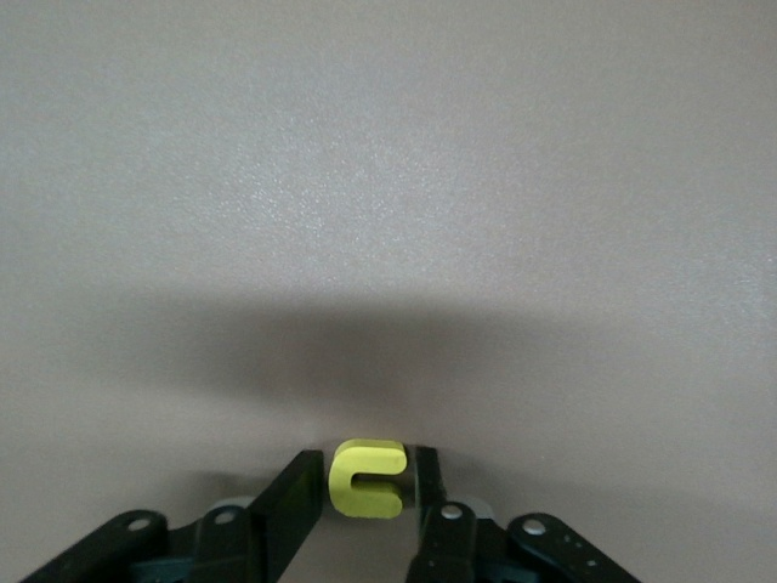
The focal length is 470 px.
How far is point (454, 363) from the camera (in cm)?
15.4
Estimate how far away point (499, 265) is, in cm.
15.4
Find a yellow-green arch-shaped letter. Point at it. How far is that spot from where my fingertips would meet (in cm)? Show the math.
Where the fingertips would meet: pixel (362, 474), depth ~ 16.4 cm
Yellow-green arch-shaped letter: pixel (357, 456), depth ~ 14.7 cm
Ahead = object depth - fingertip depth = 14.7 - 16.4 = -1.7 cm
Right of the fingertips ~ -0.1 cm
Down from the fingertips ~ -1.2 cm
Distance = sqrt(ahead**2 + right**2 + down**2) = sqrt((-1.7)**2 + (-0.1)**2 + (-1.2)**2) = 2.1 cm
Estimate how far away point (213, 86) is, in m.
0.145
